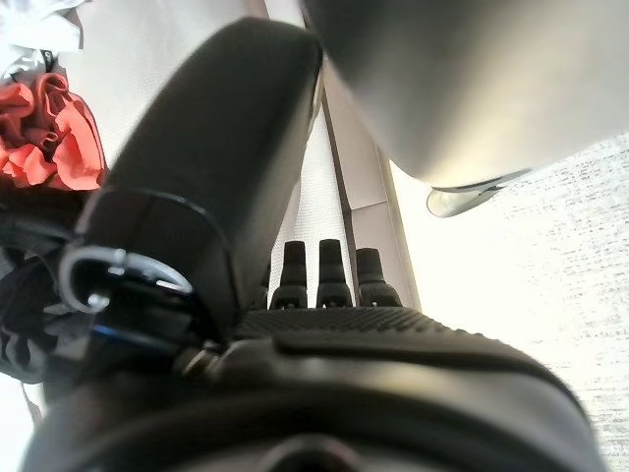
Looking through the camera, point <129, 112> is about 35.9cm away.
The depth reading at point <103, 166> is 36.5cm.
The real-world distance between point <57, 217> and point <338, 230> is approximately 32.9cm.
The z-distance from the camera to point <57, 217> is 33.1cm.
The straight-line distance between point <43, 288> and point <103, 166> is 15.4cm.
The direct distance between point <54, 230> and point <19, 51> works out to 22.4cm.
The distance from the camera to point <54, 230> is 32.1cm.
